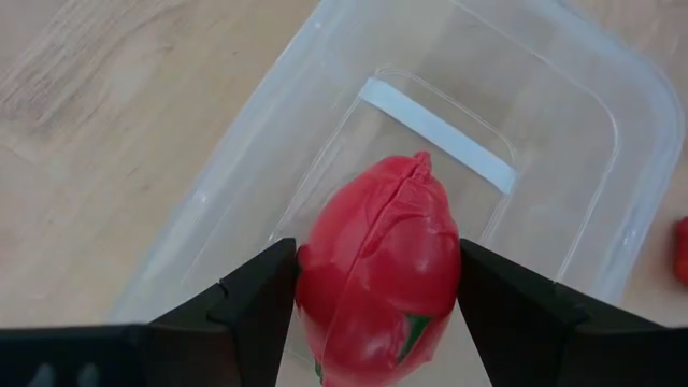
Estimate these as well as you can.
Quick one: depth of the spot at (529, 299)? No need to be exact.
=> 68mm.
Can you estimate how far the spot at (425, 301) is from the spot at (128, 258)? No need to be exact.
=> 118mm.
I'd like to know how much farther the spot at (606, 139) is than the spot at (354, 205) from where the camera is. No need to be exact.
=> 74mm.
